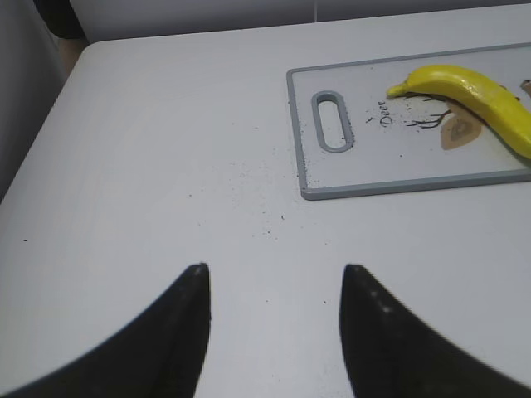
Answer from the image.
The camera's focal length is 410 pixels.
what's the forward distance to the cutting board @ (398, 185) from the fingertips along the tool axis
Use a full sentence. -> Depth-wise, along the approach, the cutting board @ (398, 185) lies in front of the fingers by 29.0 centimetres.
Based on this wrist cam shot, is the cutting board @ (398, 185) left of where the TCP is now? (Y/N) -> N.
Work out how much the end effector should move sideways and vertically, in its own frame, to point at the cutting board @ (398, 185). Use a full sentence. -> In the gripper's own frame, pointing the fingers straight at the cutting board @ (398, 185) calls for a shift of 12.9 centimetres to the right and 7.2 centimetres down.
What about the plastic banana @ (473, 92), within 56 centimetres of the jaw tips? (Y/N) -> Y.
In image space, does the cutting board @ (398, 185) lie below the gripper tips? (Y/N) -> N.
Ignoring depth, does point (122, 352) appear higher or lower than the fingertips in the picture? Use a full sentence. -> In the picture, point (122, 352) appears lower than the fingertips.
